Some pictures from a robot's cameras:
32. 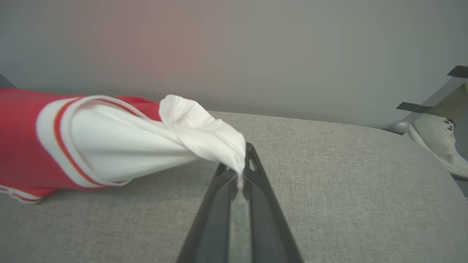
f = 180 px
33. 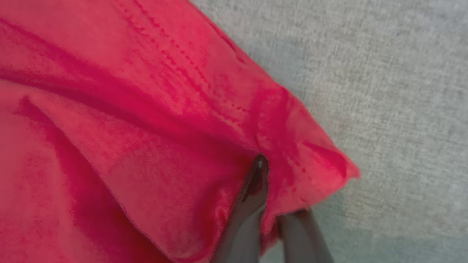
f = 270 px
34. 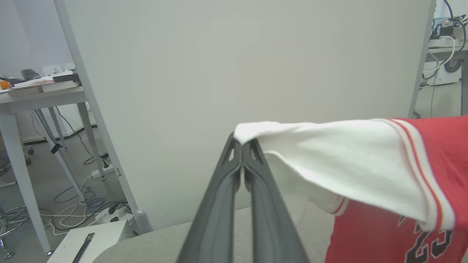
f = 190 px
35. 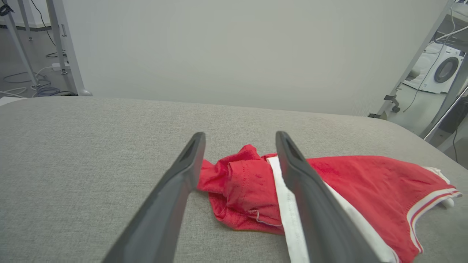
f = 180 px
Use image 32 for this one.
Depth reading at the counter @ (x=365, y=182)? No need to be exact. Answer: 19 centimetres
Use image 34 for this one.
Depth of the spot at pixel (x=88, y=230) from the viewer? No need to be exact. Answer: 80 centimetres
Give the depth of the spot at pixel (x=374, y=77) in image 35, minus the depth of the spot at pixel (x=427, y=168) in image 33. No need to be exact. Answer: 59 centimetres
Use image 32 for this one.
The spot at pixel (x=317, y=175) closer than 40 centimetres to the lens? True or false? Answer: true
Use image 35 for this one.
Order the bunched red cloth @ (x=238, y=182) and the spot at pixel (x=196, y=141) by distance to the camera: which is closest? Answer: the spot at pixel (x=196, y=141)
